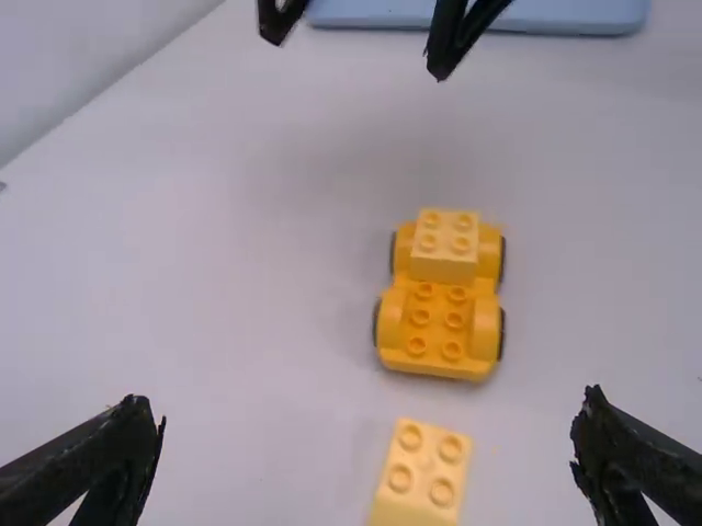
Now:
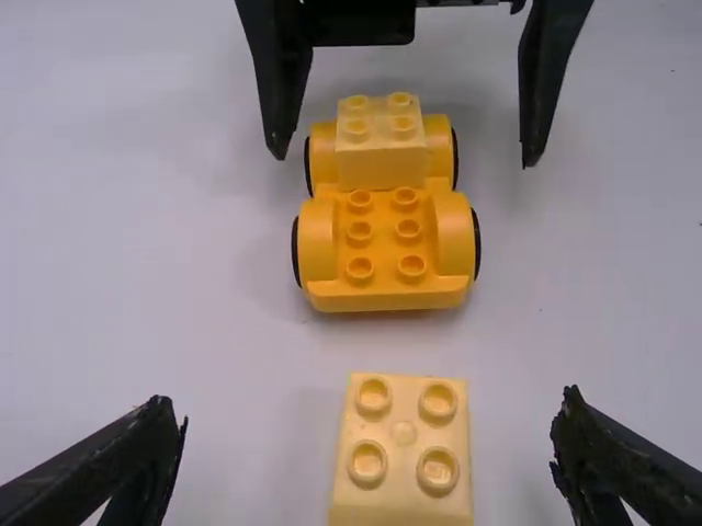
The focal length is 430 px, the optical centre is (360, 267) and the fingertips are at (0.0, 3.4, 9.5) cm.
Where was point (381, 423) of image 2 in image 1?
[413, 454]
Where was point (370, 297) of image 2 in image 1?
[421, 366]
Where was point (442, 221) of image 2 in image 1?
[478, 320]
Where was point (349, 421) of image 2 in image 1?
[393, 448]
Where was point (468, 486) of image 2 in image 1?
[460, 506]
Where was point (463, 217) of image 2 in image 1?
[493, 319]
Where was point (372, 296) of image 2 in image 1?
[422, 365]
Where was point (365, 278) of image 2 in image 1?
[419, 353]
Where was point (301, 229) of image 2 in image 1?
[381, 311]
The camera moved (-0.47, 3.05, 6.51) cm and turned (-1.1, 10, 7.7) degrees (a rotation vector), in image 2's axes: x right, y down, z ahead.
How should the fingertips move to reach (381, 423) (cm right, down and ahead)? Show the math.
Match in image 1: (413, 454)
Lens distortion: small
Without the rotation = (413, 454) rotated by (1.1, -10, -7.7) degrees = (361, 439)
Disparity in x = 361 - 381 = -20 px
Pixels from centre = 361 - 360 = 1 px
Depth = (focal length * move right - pixels from centre * move ahead) / disparity = (430 * (-0.47) - 1 * 6.51) / (-20) = (-202.1 - 6.51) / (-20) = -208.61 / (-20) = 10.4 cm
Right of the camera = (x - centre x) * depth / focal length = (381 - 360) * 10.4 / 430 = 0.5 cm
Down from the camera = (y - centre y) * depth / focal length = (423 - 267) * 10.4 / 430 = 3.8 cm
From the fingertips = (right, down, depth) - fingertips = (0.5, 3.8, 10.4) - (0.0, 3.4, 9.5) = (0.5, 0.4, 0.9) cm
Would closing now pinch that exact spot? maybe
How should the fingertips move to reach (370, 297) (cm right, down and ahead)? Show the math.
Match in image 1: (421, 366)
Lens distortion: small
Without the rotation = (421, 366) rotated by (1.1, -10, -7.7) degrees = (358, 352)
Disparity in y = 352 - 297 = 55 px
Pixels from centre = 352 - 267 = 85 px
Depth = (focal length * move down - pixels from centre * move ahead) / disparity = (430 * 3.05 - 85 * 6.51) / 55 = (1311.5 - 553.35) / 55 = 758.15 / 55 = 13.8 cm
Right of the camera = (x - centre x) * depth / focal length = (370 - 360) * 13.8 / 430 = 0.3 cm
Down from the camera = (y - centre y) * depth / focal length = (297 - 267) * 13.8 / 430 = 1.0 cm
From the fingertips = (right, down, depth) - fingertips = (0.3, 1.0, 13.8) - (0.0, 3.4, 9.5) = (0.3, -2.4, 4.3) cm
Would closing now pinch that exact spot? no
